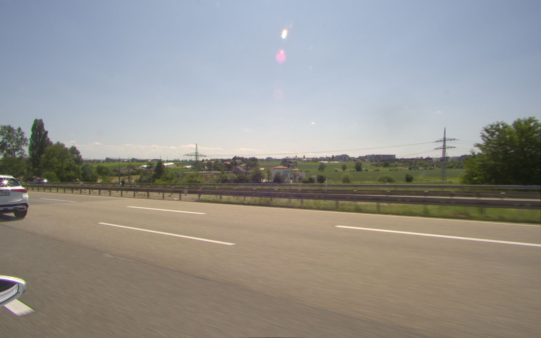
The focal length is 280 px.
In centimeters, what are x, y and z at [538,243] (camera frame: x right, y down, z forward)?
(650, 162, 671)

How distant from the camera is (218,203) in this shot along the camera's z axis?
57.2ft

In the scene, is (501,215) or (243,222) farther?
(501,215)

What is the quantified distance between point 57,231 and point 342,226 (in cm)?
836

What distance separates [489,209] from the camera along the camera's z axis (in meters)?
11.5

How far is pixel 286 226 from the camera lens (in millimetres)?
9024

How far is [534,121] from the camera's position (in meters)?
25.0

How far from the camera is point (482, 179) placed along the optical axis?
27.0 metres

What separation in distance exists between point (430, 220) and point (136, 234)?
10339 millimetres

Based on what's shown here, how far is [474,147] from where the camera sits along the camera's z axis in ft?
89.8

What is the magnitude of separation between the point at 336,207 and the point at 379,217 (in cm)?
305

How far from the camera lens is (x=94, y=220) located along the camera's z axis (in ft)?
32.1

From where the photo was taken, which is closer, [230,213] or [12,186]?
[12,186]

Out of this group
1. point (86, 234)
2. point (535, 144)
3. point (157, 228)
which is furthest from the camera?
point (535, 144)

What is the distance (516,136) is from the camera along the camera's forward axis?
25.5 metres

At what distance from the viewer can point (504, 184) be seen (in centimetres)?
2579

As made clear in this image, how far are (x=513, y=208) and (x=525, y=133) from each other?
2010 centimetres

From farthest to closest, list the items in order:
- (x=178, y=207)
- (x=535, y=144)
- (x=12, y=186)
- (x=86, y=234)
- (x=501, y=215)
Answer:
1. (x=535, y=144)
2. (x=178, y=207)
3. (x=501, y=215)
4. (x=12, y=186)
5. (x=86, y=234)

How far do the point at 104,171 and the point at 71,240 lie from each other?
6771 centimetres

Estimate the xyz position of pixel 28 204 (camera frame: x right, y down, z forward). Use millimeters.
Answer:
(-8266, 977, 9429)

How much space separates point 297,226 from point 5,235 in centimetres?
808

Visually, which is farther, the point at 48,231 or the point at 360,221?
the point at 360,221

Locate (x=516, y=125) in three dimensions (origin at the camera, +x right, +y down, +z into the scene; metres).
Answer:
(22.27, -4.23, 25.04)
